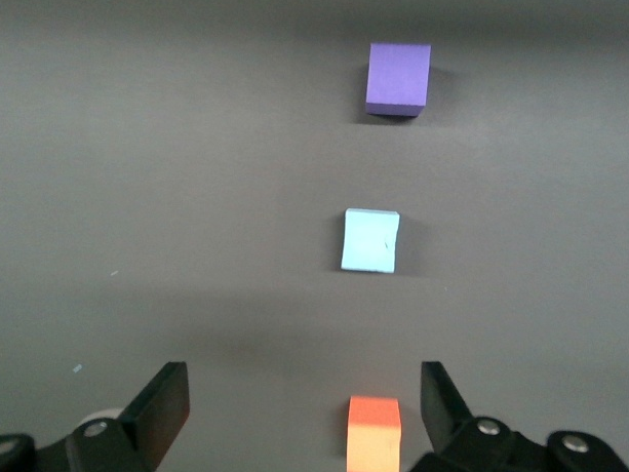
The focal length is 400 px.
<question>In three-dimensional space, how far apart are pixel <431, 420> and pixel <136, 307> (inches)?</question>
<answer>19.3 inches</answer>
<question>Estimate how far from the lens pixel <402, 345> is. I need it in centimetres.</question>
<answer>49.2 centimetres</answer>
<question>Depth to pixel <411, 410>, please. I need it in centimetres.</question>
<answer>50.0 centimetres</answer>
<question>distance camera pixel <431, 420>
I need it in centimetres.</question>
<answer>13.5 centimetres</answer>
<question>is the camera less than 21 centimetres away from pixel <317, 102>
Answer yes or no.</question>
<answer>no</answer>
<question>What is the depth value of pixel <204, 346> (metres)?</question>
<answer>0.528 metres</answer>
